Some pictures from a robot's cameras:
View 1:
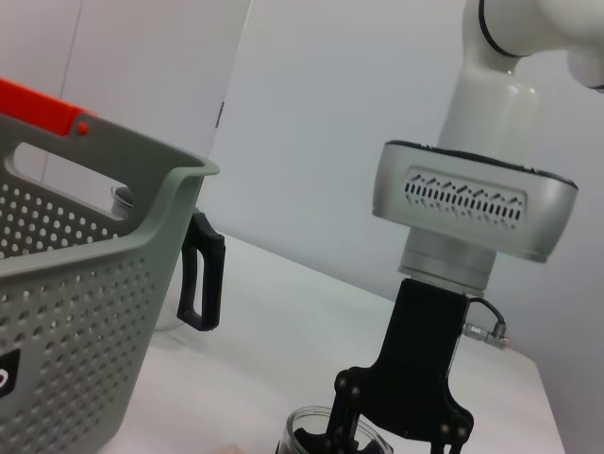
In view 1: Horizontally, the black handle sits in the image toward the left.
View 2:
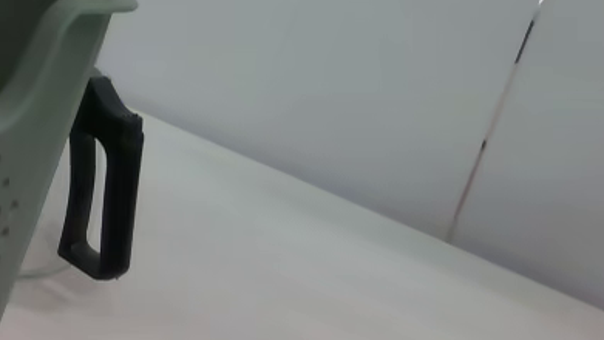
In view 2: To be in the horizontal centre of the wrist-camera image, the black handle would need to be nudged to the right.
